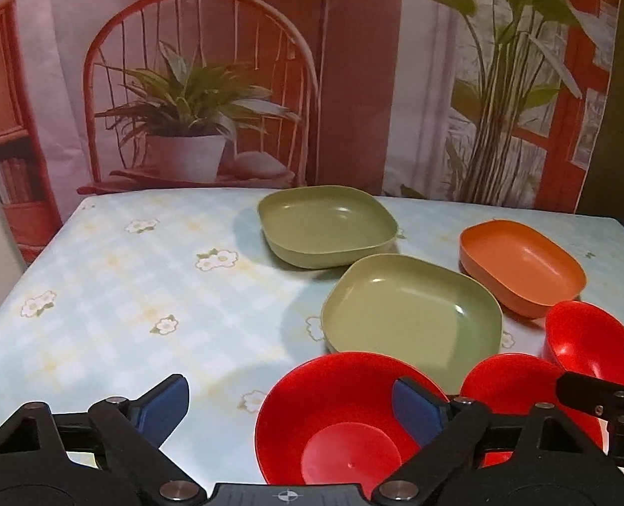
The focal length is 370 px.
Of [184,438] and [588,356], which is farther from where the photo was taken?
[588,356]

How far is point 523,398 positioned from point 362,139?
0.46 m

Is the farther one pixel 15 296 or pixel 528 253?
pixel 528 253

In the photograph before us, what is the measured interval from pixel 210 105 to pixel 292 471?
1.728 feet

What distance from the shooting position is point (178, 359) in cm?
27.7

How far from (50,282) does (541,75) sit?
2.455ft

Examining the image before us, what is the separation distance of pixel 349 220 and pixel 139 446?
39.8cm

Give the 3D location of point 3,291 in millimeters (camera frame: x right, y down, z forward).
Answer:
(-886, 85, 800)

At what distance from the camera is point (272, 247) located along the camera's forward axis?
37.0 cm

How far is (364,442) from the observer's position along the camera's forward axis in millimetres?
222

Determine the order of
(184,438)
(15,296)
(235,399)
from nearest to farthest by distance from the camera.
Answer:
1. (184,438)
2. (235,399)
3. (15,296)

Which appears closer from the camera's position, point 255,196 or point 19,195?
point 255,196

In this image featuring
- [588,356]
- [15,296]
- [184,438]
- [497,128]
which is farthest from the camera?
[497,128]

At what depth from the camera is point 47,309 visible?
313 mm

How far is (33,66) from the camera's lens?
1.566ft

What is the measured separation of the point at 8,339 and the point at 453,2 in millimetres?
700

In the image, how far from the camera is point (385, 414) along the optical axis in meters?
0.23

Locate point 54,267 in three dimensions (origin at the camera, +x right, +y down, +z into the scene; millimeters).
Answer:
(-307, 10, 370)

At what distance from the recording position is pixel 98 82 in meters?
0.51

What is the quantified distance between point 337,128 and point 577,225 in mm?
435

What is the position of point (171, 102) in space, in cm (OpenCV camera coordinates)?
(-22.1, -24.9, 54.0)

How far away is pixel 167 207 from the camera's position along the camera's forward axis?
0.49m

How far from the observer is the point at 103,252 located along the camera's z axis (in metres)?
0.40
